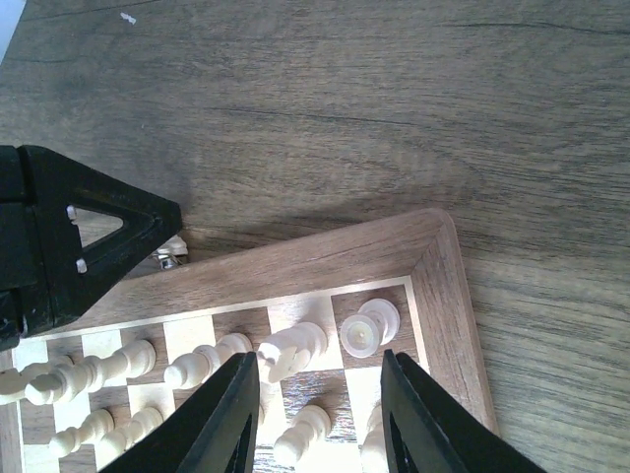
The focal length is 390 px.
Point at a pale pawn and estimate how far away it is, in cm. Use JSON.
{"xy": [66, 381], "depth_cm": 15.4}
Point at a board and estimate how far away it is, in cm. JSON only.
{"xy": [404, 260], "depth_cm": 14.8}
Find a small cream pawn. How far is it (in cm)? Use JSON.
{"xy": [195, 367], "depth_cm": 14.2}
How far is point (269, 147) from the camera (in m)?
0.201
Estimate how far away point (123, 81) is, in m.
0.243
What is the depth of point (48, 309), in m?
0.135
